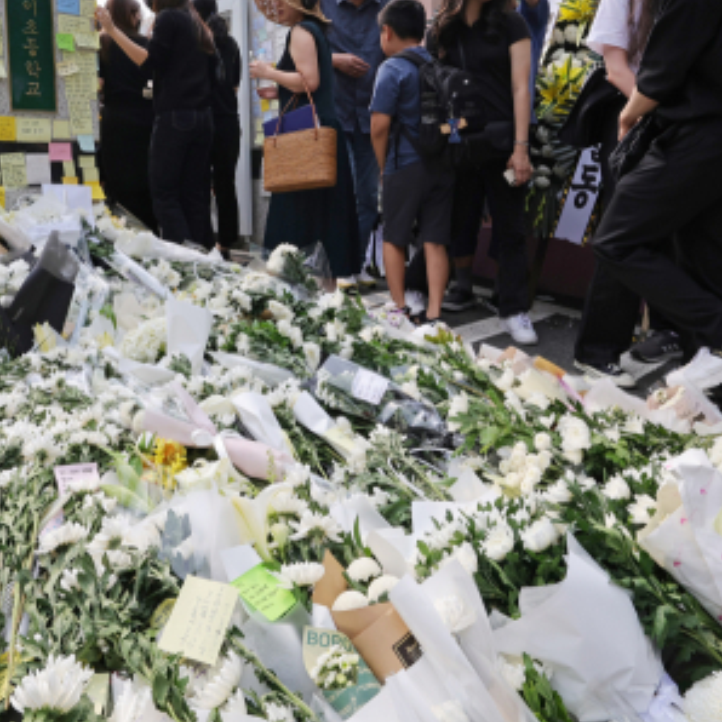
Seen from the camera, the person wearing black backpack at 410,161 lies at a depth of 3.6 metres.
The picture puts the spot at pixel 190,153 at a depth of 4.2 metres.
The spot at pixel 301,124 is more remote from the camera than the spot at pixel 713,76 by 1.5 metres.
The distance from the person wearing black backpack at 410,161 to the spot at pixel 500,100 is 0.4 metres.
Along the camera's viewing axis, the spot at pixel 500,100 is 3.5 metres out.
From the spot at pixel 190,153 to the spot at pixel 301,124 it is 0.6 metres.
